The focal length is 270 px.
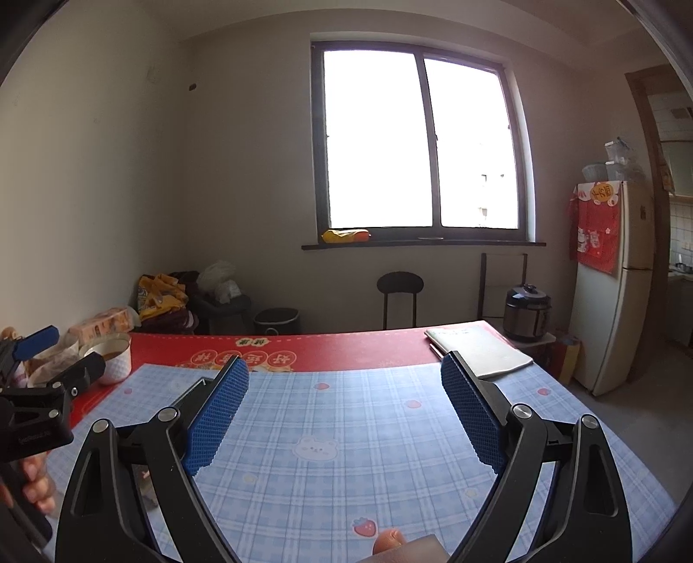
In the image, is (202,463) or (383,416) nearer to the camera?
(202,463)

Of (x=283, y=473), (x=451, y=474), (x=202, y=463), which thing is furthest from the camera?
(x=283, y=473)

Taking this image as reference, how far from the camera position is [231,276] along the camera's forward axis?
1.291 meters

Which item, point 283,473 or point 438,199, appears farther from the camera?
point 438,199

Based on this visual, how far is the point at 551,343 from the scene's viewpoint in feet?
3.710

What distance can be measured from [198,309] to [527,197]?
6.859 ft

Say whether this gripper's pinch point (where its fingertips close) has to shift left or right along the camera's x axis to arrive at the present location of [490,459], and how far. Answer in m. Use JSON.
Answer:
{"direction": "right", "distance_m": 0.045}

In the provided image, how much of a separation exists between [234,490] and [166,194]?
1514 millimetres

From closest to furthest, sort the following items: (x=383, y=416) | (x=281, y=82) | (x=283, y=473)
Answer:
(x=283, y=473) → (x=383, y=416) → (x=281, y=82)

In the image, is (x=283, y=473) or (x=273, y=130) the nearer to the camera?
(x=283, y=473)

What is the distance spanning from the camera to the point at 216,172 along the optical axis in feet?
4.277

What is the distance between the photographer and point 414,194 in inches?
58.78

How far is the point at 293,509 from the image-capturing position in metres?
0.232

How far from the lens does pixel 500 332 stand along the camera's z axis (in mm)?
1303

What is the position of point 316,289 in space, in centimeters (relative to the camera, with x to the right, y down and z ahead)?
(-13.7, 0.5, 145.2)

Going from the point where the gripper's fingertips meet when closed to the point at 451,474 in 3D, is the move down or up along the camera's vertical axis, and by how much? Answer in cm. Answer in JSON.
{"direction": "down", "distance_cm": 20.7}

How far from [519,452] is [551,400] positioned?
481 millimetres

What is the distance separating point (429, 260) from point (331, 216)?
1.993 ft

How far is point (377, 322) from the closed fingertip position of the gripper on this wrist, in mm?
1387

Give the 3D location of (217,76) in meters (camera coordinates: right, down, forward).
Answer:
(-0.785, -1.335, 1.146)

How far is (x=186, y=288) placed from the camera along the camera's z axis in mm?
1134

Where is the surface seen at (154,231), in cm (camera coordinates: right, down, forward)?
(-98.2, -29.7, 113.3)

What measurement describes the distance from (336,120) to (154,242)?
4.081 feet

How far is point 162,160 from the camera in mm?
1123

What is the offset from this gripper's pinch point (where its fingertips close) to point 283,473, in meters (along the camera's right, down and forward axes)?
(-0.081, 0.212, 0.163)

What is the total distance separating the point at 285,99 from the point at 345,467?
164.0cm

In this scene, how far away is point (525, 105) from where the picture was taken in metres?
1.179
